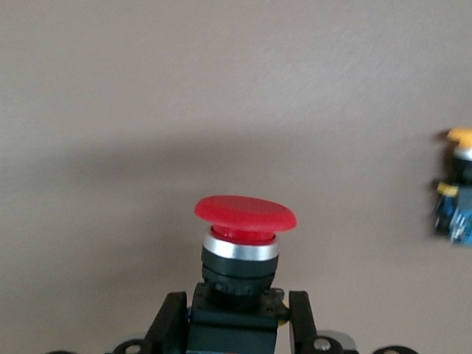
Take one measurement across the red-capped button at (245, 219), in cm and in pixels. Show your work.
Actual span ≈ 3.6 cm
Endpoints: (198, 216), (295, 224)
Span in pixels = √((295 − 198)² + (224 − 216)²) = 97 px
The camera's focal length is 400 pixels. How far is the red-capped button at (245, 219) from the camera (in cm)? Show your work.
Depth = focal length × actual span ÷ span in pixels = 400 × 3.6 ÷ 97 = 14.8 cm
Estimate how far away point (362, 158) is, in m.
0.286
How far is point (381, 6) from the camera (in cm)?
27.2
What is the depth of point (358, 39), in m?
0.275
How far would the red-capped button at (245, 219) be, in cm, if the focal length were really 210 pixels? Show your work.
Depth = focal length × actual span ÷ span in pixels = 210 × 3.6 ÷ 97 = 7.8 cm
